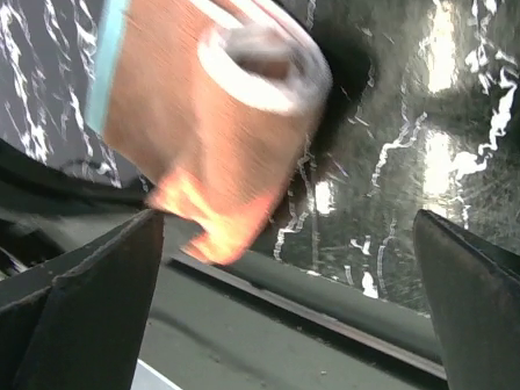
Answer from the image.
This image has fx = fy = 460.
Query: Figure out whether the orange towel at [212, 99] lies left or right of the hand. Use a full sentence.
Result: To reach the orange towel, the hand has to go left.
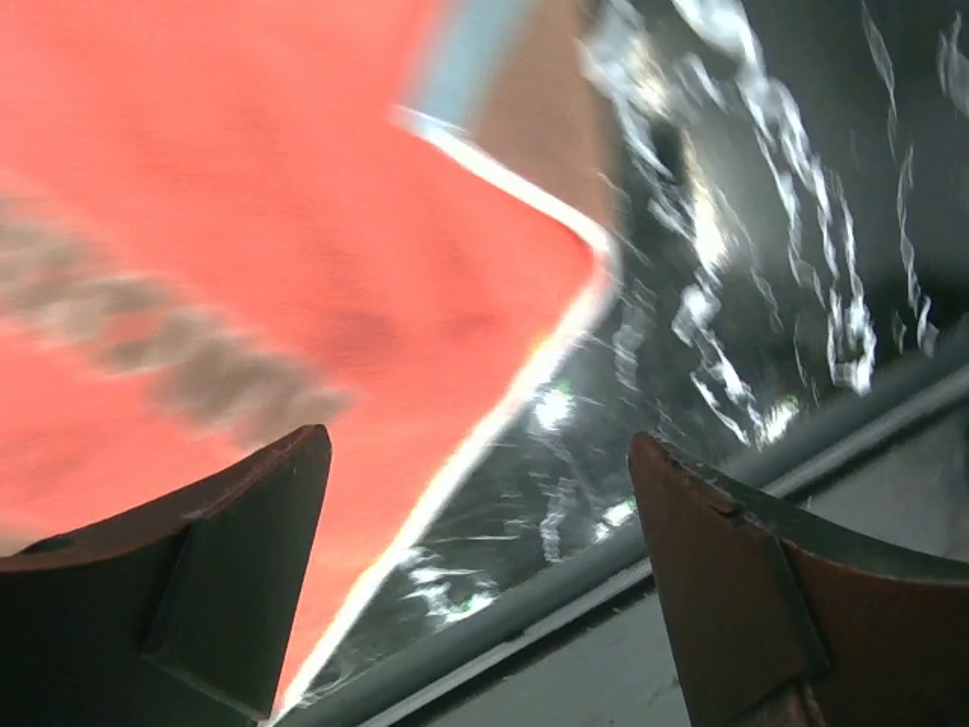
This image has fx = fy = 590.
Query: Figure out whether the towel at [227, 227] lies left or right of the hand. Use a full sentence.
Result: To reach the towel at [227, 227], the hand has to go left.
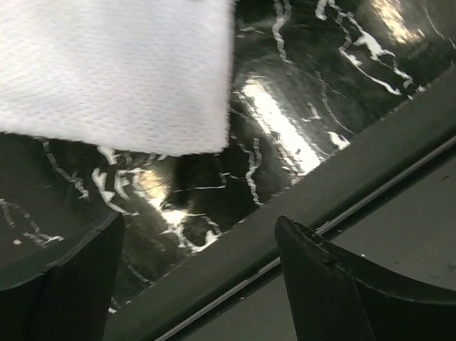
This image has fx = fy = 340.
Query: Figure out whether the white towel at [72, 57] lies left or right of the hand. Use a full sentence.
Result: To reach the white towel at [72, 57], the hand has to go left.
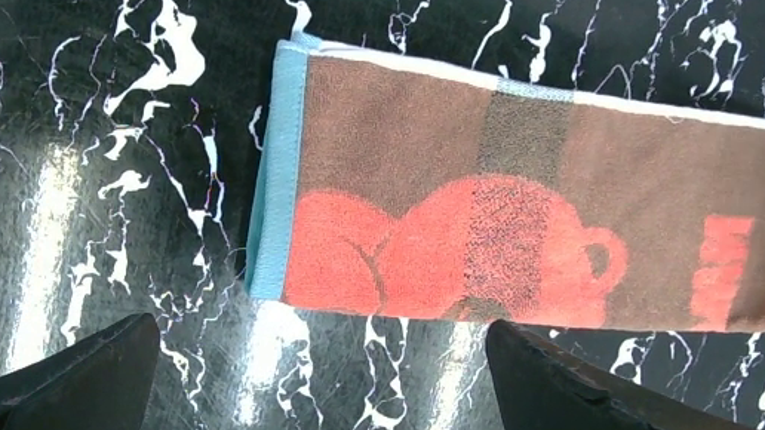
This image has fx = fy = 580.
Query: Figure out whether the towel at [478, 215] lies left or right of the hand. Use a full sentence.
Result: To reach the towel at [478, 215], the hand has to go right.
